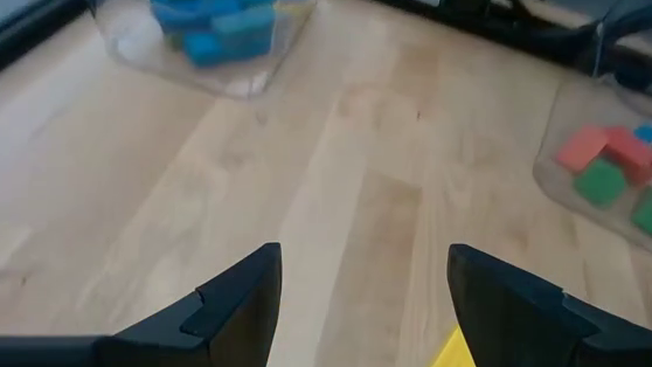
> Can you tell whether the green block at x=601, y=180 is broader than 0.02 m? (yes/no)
Yes.
